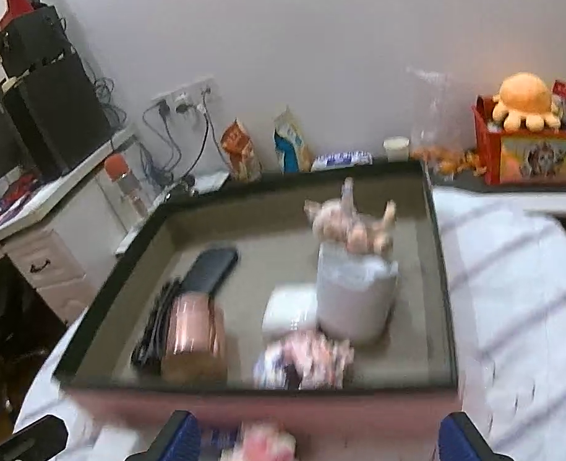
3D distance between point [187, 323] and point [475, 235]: 24.7 cm
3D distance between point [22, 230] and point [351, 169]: 106.2 cm
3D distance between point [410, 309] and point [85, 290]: 110.1 cm
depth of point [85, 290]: 108.5 cm
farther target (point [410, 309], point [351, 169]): Point [351, 169]
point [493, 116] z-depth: 88.7 cm
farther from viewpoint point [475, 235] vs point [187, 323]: Point [475, 235]
